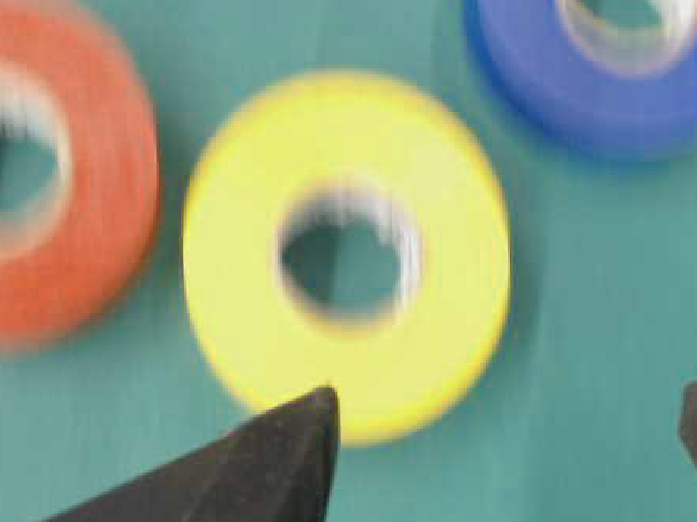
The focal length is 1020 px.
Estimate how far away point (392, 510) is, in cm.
24.5
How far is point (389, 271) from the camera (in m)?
0.252
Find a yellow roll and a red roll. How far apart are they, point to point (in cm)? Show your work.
Yellow roll: pixel (460, 261), depth ~ 23.5 cm
Red roll: pixel (98, 205), depth ~ 23.0 cm
Difference in the image plane ~ 8.3 cm
Depth difference = 23.5 - 23.0 = 0.5 cm
Straight-line distance = sqrt(difference in the image plane**2 + depth difference**2) = sqrt(8.3**2 + 0.5**2) = 8.3 cm
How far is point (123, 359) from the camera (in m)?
0.244
